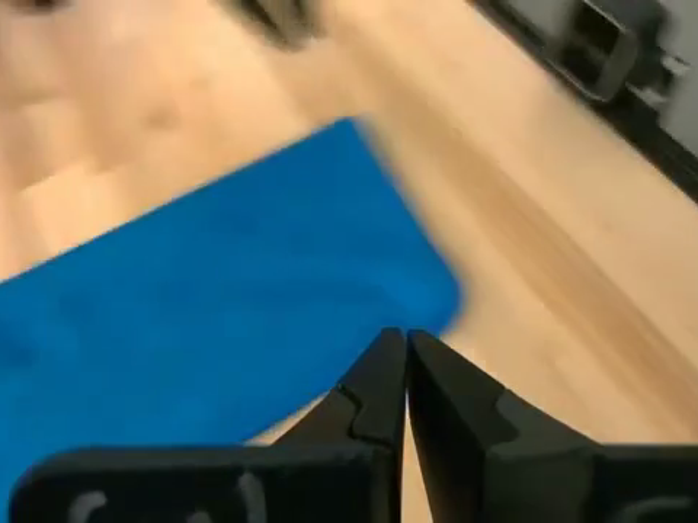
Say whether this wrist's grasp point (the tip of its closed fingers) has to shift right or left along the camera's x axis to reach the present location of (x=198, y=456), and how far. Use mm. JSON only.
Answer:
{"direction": "left", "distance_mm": 24}

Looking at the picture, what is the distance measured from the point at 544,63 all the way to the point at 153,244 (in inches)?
10.10

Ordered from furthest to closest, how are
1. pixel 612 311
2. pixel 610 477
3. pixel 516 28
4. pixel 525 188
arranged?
pixel 516 28 → pixel 525 188 → pixel 612 311 → pixel 610 477

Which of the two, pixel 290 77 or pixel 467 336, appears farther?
pixel 290 77

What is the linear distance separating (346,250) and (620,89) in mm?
174

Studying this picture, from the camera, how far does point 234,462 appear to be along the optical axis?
0.035 meters

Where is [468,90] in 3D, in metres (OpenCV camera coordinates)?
(0.073, -0.104, 0.284)

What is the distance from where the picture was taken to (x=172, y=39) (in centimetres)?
34.1

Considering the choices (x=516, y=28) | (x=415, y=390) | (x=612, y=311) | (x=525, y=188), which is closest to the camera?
(x=415, y=390)

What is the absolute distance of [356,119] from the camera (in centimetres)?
28.7

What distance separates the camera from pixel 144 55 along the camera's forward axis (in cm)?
33.8

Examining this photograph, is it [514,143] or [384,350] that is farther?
[514,143]

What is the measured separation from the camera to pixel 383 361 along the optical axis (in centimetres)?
8.5

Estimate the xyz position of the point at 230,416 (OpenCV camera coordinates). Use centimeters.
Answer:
(-5.6, 7.3, 22.3)

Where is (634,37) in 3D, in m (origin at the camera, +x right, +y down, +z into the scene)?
(0.144, -0.113, 0.232)

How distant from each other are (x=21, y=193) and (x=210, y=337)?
0.170 meters

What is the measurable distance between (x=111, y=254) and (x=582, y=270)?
25.4 cm

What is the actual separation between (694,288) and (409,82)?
0.193 m

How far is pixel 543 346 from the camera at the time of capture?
0.708ft

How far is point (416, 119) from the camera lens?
0.280m

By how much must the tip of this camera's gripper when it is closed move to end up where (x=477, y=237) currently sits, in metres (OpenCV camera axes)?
(0.054, -0.033, 0.135)

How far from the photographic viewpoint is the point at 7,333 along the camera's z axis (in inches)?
10.20

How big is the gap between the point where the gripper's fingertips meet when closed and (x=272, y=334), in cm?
13.9

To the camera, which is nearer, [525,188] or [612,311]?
[612,311]

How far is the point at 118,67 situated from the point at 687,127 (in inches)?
14.30

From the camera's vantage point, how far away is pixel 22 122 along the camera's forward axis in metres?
0.328

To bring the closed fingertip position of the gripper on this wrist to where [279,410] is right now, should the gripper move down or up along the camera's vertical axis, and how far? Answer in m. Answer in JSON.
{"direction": "down", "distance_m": 0.050}
